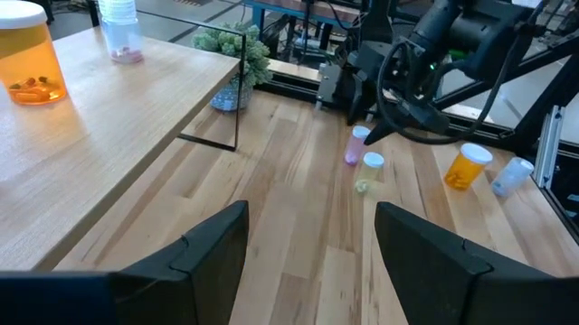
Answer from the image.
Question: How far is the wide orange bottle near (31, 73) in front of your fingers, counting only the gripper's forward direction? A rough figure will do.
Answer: 135 millimetres.

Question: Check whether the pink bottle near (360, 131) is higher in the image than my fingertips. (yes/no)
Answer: Yes.

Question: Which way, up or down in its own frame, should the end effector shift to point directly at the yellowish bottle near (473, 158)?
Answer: Down.

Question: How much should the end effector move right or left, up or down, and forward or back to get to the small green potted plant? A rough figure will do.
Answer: Left by 133 millimetres, up by 83 millimetres and forward by 411 millimetres.

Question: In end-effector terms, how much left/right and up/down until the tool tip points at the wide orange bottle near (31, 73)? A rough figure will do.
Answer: Left by 210 millimetres and up by 46 millimetres.

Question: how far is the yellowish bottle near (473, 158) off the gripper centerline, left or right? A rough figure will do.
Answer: Right by 261 millimetres.

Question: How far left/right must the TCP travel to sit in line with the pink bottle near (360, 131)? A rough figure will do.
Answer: Right by 94 millimetres.

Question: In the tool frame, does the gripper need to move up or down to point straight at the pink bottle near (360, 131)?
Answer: Down.

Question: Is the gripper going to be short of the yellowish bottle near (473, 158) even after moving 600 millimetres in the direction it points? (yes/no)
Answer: No.

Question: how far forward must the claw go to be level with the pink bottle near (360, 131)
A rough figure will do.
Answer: 342 millimetres.

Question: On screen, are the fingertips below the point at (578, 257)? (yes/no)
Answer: No.

